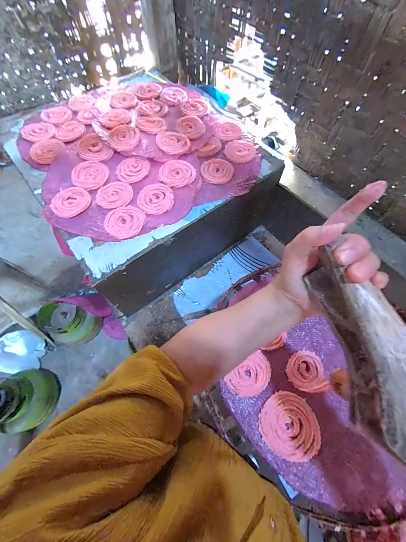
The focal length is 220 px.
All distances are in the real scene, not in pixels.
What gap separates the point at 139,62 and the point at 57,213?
33.32 inches

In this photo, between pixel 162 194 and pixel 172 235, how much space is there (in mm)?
105

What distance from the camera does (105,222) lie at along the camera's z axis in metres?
0.453

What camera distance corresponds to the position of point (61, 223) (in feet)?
1.490

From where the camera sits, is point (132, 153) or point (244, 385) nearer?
point (244, 385)

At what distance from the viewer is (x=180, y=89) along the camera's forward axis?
668mm

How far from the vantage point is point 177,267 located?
2.142 ft

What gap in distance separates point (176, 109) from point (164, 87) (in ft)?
0.408

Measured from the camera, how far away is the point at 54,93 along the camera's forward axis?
0.810 meters

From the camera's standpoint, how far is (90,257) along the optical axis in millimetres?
420

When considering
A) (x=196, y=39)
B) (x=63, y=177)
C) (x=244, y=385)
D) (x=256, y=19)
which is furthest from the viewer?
(x=196, y=39)

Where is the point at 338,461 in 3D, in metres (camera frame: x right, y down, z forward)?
(0.197, 0.276, 0.322)

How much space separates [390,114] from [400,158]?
0.337 ft

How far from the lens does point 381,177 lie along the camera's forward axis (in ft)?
1.872

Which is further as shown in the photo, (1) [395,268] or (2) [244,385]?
(1) [395,268]

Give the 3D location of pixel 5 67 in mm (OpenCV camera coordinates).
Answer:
(-628, -645, 705)

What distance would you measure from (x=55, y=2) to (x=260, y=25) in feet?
2.066

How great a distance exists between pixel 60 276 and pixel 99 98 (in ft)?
3.451

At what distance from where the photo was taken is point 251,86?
0.917 m

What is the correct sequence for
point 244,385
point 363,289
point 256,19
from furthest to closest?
point 256,19
point 244,385
point 363,289

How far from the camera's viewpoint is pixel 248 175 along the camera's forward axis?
1.736ft

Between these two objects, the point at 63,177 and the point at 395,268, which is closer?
the point at 63,177

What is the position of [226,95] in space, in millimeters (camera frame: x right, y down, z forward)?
(93, -710, 899)
